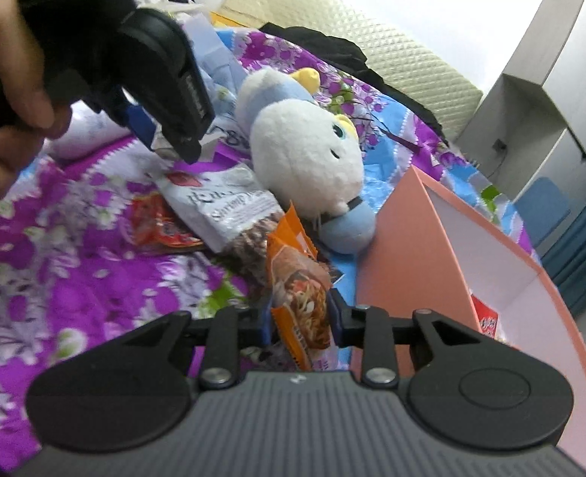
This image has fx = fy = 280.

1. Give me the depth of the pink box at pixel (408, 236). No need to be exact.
Looks like 22 centimetres.
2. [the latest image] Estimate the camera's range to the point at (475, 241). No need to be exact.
It's about 32 centimetres away.
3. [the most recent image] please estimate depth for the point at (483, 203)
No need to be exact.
56 centimetres, roughly.
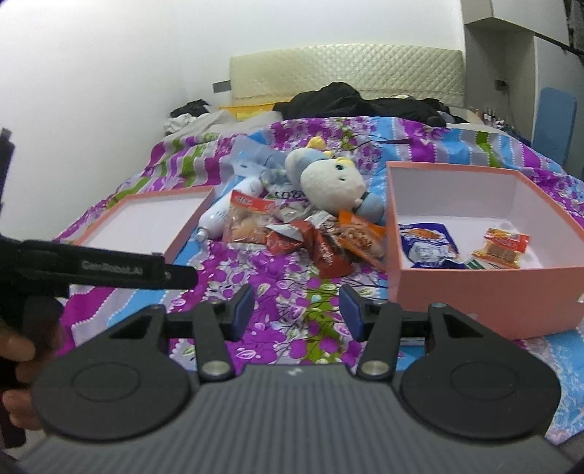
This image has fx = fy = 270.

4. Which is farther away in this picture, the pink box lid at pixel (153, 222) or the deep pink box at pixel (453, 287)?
I think the pink box lid.
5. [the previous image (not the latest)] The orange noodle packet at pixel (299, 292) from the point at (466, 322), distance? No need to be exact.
That's roughly 9 centimetres.
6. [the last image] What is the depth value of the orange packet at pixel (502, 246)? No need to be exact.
Roughly 40 centimetres.
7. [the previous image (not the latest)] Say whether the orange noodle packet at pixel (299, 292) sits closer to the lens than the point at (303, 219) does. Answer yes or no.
Yes
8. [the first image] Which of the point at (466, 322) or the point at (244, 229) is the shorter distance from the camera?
The point at (466, 322) is closest.
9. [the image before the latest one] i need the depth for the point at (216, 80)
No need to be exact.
Around 38 centimetres.
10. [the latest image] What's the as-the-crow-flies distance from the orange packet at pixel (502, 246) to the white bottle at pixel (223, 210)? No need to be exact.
Just about 56 centimetres.
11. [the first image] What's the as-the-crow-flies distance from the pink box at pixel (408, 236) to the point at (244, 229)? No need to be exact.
approx 14 centimetres
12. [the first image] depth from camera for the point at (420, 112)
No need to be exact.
That's 77 centimetres.
